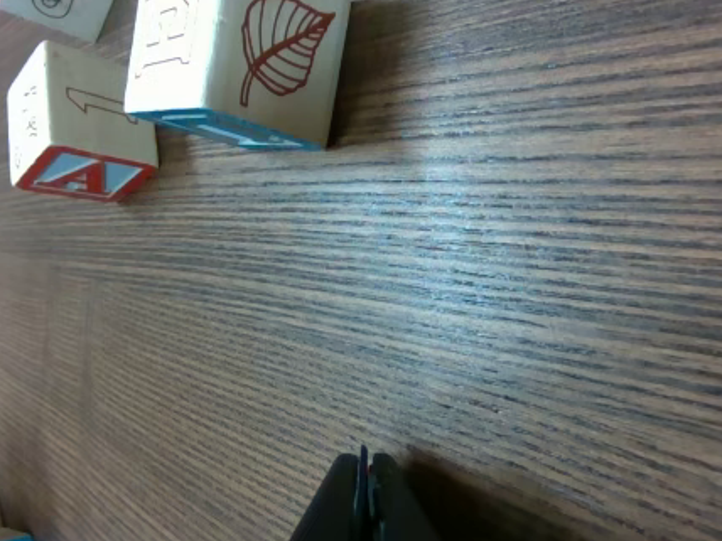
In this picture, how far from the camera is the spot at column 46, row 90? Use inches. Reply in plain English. The z-distance from the camera to the spot at column 46, row 90 is 5.5 in.
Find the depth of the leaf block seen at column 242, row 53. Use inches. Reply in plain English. The distance between the camera and the leaf block seen at column 242, row 53 comes out to 3.7 in.
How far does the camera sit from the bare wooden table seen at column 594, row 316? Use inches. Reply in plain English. The bare wooden table seen at column 594, row 316 lies at roughly 3.0 in from the camera.
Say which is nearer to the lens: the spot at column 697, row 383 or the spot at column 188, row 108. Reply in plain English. Comparing the spot at column 697, row 383 with the spot at column 188, row 108, the nearer to the camera is the spot at column 697, row 383.
